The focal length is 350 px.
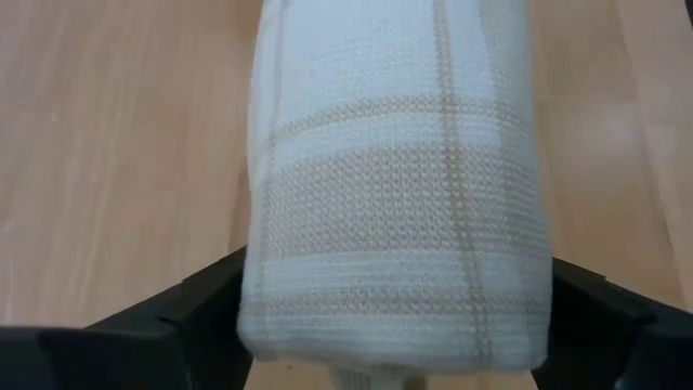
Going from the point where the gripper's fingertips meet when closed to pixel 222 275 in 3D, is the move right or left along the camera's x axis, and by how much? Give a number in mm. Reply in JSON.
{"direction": "left", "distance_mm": 38}

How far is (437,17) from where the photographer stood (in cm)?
8.4

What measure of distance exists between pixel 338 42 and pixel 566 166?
12.8cm

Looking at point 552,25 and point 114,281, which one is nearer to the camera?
point 114,281

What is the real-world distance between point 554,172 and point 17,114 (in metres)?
0.22

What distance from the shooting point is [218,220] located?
132 millimetres

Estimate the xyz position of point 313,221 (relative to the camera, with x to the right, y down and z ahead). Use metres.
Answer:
(-0.008, 0.005, 0.078)

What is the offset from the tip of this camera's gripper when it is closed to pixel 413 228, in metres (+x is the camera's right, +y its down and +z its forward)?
(0.003, -0.013, -0.037)

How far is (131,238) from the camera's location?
4.99 inches

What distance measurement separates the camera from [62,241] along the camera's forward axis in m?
0.12

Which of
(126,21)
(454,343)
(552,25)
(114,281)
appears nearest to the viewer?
(454,343)

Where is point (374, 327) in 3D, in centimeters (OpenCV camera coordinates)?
(0.5, 2.6, 7.0)

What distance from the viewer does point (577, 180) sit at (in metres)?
0.16

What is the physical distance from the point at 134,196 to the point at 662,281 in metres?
0.22

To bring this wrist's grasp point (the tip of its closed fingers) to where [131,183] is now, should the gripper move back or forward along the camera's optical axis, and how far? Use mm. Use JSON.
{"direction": "forward", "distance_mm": 23}

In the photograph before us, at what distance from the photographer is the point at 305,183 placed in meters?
0.08

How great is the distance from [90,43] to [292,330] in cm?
15.2

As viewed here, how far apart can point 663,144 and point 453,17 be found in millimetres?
154

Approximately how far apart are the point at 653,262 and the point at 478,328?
13.6cm

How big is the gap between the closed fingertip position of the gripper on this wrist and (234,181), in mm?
67

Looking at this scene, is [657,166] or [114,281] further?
[657,166]

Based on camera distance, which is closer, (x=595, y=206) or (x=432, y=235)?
(x=432, y=235)

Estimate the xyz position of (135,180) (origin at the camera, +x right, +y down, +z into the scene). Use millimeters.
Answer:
(-81, -7, 132)

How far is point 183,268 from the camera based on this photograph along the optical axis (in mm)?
126

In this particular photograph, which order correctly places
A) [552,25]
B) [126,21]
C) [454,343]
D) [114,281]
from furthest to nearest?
[552,25] → [126,21] → [114,281] → [454,343]

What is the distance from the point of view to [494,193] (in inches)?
2.93

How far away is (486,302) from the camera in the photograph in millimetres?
68
